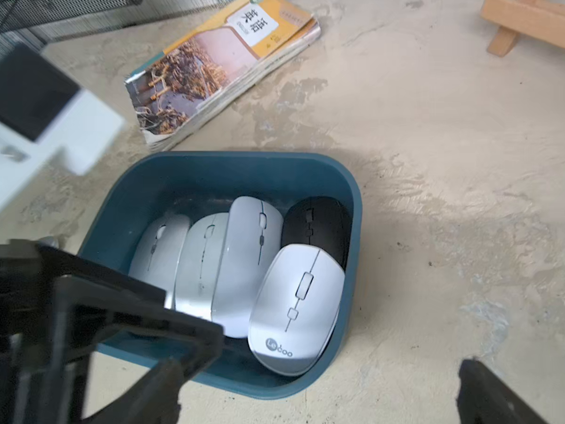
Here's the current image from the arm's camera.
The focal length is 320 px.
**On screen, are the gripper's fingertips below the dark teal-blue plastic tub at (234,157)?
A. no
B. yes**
B

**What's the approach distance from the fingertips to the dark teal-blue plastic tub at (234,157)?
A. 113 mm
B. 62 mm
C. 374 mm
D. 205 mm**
D

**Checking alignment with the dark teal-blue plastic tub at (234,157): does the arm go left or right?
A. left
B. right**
A

